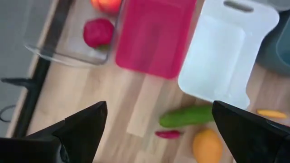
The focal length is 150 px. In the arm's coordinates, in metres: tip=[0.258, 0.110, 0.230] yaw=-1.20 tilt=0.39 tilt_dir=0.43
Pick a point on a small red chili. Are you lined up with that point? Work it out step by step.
Small red chili: pixel (167, 134)
Going straight down, the gripper lands at: (153, 95)
Offset right in the picture: about 0.033 m
Offset up in the picture: about -0.089 m
Picture right, in the arm's axes = (cos(yaw), sin(yaw)) = (cos(-1.20), sin(-1.20)) = (0.362, -0.932)
Picture up, in the arm's axes = (-sin(yaw), cos(yaw)) = (0.932, 0.362)
Move = offset right * picture right + offset up * picture up = 0.033 * (0.362, -0.932) + (-0.089) * (0.932, 0.362) = (-0.071, -0.063) m
Goal = tip + move = (0.258, 0.110) + (-0.071, -0.063) = (0.187, 0.047) m
Distance to move = sqrt((-0.071)^2 + (-0.063)^2) = 0.095 m
Lined up (within 0.02 m)? 0.095 >= 0.02, so no
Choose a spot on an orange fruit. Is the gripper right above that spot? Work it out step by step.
Orange fruit: pixel (208, 145)
Going straight down, the gripper lands at: (153, 95)
Offset right in the picture: about 0.111 m
Offset up in the picture: about -0.101 m
Picture right, in the arm's axes = (cos(yaw), sin(yaw)) = (cos(-1.20), sin(-1.20)) = (0.362, -0.932)
Picture up, in the arm's axes = (-sin(yaw), cos(yaw)) = (0.932, 0.362)
Move = offset right * picture right + offset up * picture up = 0.111 * (0.362, -0.932) + (-0.101) * (0.932, 0.362) = (-0.054, -0.140) m
Goal = tip + move = (0.258, 0.110) + (-0.054, -0.140) = (0.204, -0.030) m
Distance to move = sqrt((-0.054)^2 + (-0.140)^2) = 0.150 m
Lined up (within 0.02 m)? 0.150 >= 0.02, so no
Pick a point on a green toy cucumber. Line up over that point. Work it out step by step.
Green toy cucumber: pixel (186, 115)
Going straight down, the gripper lands at: (153, 95)
Offset right in the picture: about 0.069 m
Offset up in the picture: about -0.042 m
Picture right, in the arm's axes = (cos(yaw), sin(yaw)) = (cos(-1.20), sin(-1.20)) = (0.362, -0.932)
Picture up, in the arm's axes = (-sin(yaw), cos(yaw)) = (0.932, 0.362)
Move = offset right * picture right + offset up * picture up = 0.069 * (0.362, -0.932) + (-0.042) * (0.932, 0.362) = (-0.014, -0.080) m
Goal = tip + move = (0.258, 0.110) + (-0.014, -0.080) = (0.244, 0.030) m
Distance to move = sqrt((-0.014)^2 + (-0.080)^2) = 0.081 m
Already lined up (within 0.02 m)? 0.081 >= 0.02, so no
